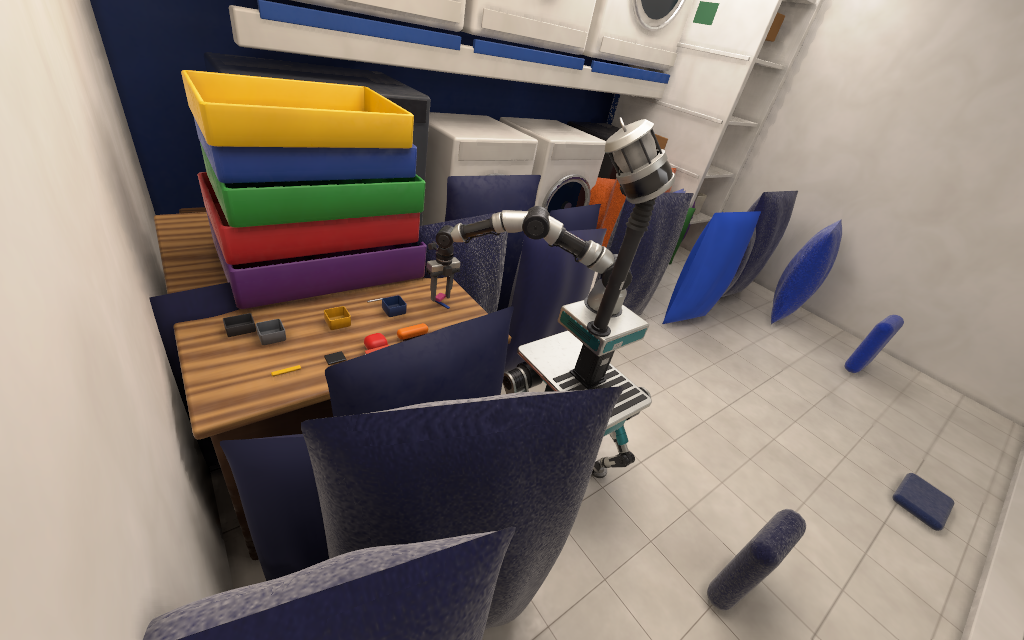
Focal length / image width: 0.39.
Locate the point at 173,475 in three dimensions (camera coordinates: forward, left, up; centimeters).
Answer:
(96.1, 76.0, -34.9)

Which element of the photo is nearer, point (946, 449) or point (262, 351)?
point (262, 351)

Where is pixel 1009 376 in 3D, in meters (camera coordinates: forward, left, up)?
(3.353, -3.899, -0.443)

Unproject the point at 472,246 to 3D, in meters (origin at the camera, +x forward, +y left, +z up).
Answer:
(2.045, 0.189, 0.351)

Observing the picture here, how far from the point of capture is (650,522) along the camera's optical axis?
2.080 meters

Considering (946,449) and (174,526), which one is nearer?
(174,526)

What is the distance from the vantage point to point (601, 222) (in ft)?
14.310

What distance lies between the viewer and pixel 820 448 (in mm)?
2730

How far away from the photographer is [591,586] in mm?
1787

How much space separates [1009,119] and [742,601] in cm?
390.6

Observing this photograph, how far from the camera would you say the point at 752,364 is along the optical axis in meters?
3.378

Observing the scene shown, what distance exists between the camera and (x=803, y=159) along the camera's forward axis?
4.123 metres

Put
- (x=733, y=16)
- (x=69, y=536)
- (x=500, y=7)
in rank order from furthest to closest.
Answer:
(x=733, y=16), (x=500, y=7), (x=69, y=536)

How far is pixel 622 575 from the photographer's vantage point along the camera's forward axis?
6.060 ft

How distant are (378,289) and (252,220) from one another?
21.05 inches

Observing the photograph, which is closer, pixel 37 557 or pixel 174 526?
pixel 37 557

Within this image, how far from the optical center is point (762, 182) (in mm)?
4452

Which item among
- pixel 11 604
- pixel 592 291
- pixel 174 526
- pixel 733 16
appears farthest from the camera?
pixel 733 16

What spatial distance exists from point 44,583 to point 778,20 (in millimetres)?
5202

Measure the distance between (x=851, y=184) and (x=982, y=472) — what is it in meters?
2.468

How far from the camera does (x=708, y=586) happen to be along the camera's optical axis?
187.6 cm

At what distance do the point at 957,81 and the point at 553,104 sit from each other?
3267mm

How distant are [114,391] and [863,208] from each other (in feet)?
16.592
